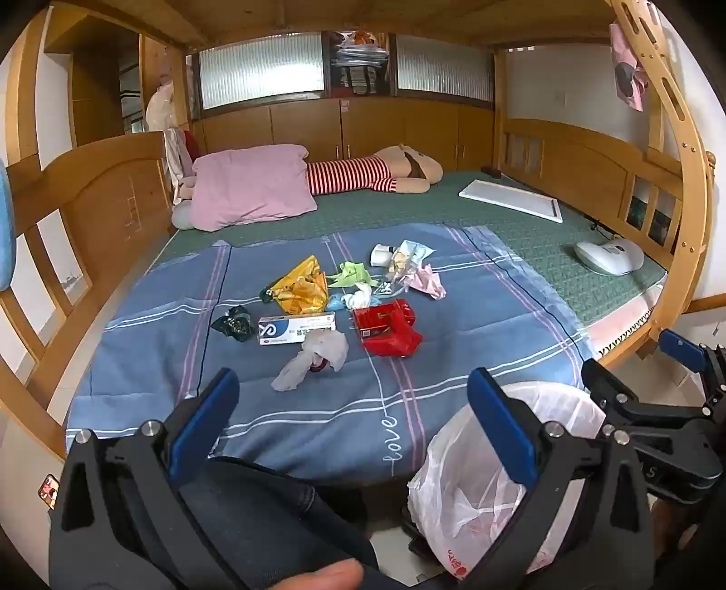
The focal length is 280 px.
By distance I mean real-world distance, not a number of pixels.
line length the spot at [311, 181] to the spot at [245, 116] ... 629 mm
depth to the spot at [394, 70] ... 1253 mm
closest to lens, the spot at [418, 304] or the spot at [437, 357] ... The spot at [437, 357]
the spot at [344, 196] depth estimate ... 1164 mm
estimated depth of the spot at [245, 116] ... 1224 mm
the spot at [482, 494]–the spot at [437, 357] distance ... 239 mm
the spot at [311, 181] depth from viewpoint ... 1150 mm
